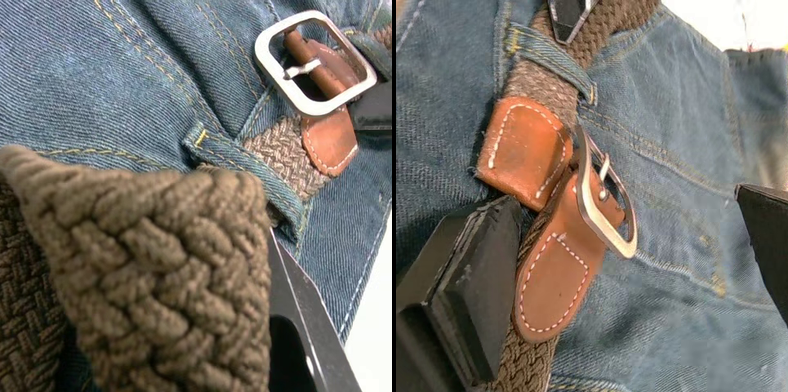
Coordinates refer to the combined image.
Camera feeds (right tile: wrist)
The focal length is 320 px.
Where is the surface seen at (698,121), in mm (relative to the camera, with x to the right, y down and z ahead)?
(87, -60, 257)

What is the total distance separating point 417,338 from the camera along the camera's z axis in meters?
0.06

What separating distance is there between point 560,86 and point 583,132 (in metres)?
0.02

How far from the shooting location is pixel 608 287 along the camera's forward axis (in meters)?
0.13

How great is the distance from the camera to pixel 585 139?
114mm

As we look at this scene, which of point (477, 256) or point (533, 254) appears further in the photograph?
point (533, 254)

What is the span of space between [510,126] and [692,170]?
155mm

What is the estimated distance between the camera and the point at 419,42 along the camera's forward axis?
0.10m

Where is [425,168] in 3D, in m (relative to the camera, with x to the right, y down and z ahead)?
(-0.047, -0.008, 0.090)

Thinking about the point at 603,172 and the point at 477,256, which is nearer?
the point at 477,256

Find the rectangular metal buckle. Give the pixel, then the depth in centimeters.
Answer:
[608, 203], 11.6 centimeters

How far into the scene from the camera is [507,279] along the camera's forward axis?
80mm

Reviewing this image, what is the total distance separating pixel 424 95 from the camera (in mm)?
94

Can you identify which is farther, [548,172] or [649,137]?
[649,137]

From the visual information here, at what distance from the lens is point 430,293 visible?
0.185 feet

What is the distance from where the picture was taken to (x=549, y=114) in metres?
0.11

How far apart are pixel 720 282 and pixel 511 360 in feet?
0.54
